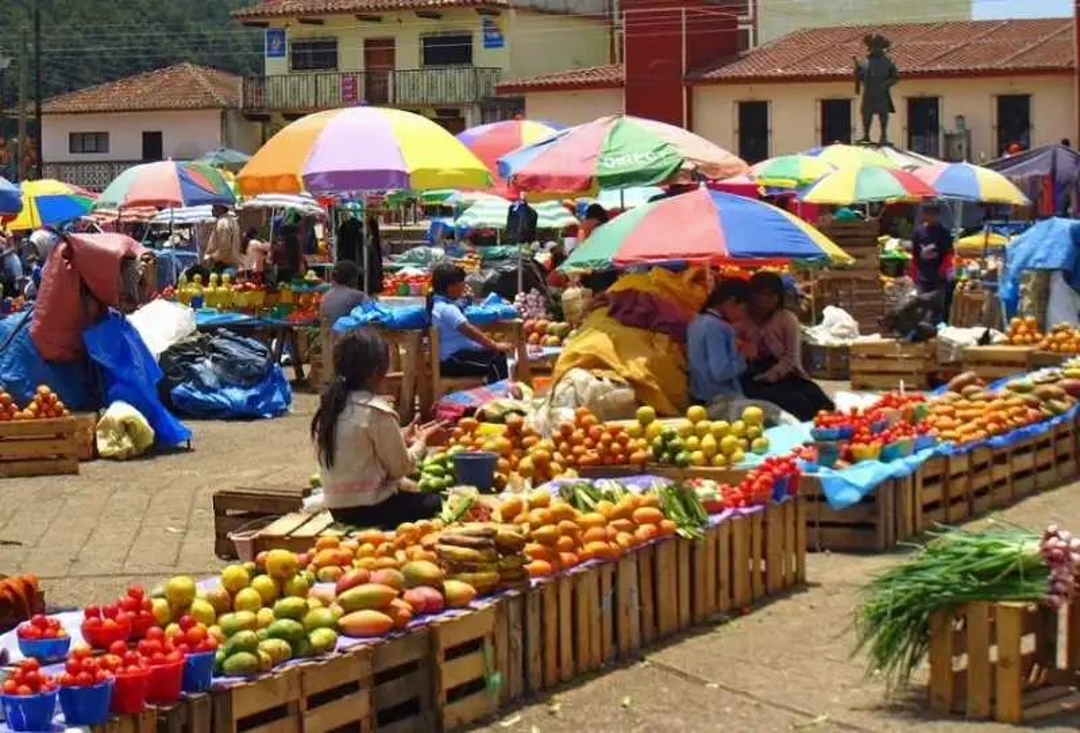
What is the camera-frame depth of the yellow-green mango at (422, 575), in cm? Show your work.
Opposite edges: (401, 572), (444, 574)
Physical size across the view ~ 14.4 cm
Size in pixels = sqrt((444 - 401)**2 + (574 - 572)**2) = 43 px
Focal length ~ 1930 px
Distance from the camera = focal length * physical size / size in pixels = 1930 * 14.4 / 43 = 646.3 cm
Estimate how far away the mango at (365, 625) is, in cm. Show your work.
Opposite edges: (337, 623), (393, 623)
Physical size across the view ~ 17.7 cm
Size in pixels = 393 - 337 = 56 px
Distance from the camera = focal length * physical size / size in pixels = 1930 * 17.7 / 56 = 610.0 cm
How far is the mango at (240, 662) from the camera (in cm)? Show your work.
Opposite edges: (221, 664), (260, 663)
Physical size across the view ~ 11.1 cm
Size in pixels = sqrt((260 - 221)**2 + (664 - 663)**2) = 39 px
Distance from the camera = focal length * physical size / size in pixels = 1930 * 11.1 / 39 = 549.3 cm
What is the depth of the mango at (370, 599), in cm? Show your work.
Opposite edges: (337, 598), (396, 596)
Physical size across the view ~ 19.1 cm
Size in pixels = sqrt((396 - 337)**2 + (598 - 596)**2) = 59 px
Distance from the camera = focal length * physical size / size in pixels = 1930 * 19.1 / 59 = 624.8 cm
